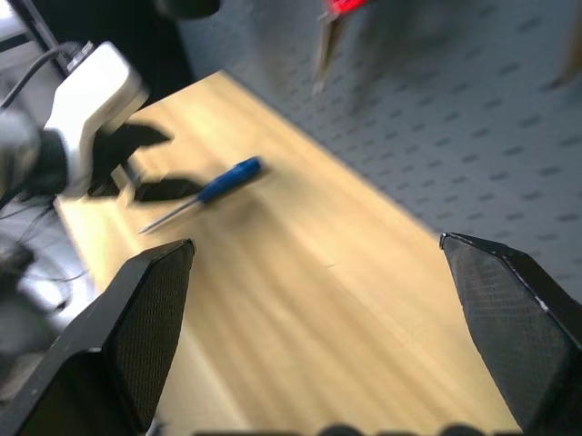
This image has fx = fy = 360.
Roughly how far is the spot at pixel [543, 245] from the spot at pixel [294, 369] in the actual scene? Give it in inches. Leave out the unit.
Answer:
8.2
Roughly how far is the spot at pixel [447, 29] from the spot at pixel [261, 45] in the actual scene? Give it in inches. Leave out the unit.
Answer:
10.2
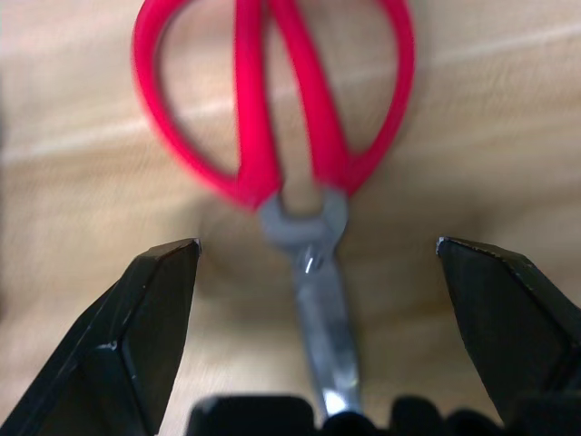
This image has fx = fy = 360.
Roughly how far is the spot at pixel [324, 355] from the spot at pixel [239, 131] in the actual scene? Give it in inches. Leave out the unit.
Answer:
2.7
Roughly how far is the spot at pixel [343, 145] from the spot at pixel [439, 121] in the actual scene? Give it in inches. Leave out the unit.
Answer:
1.2
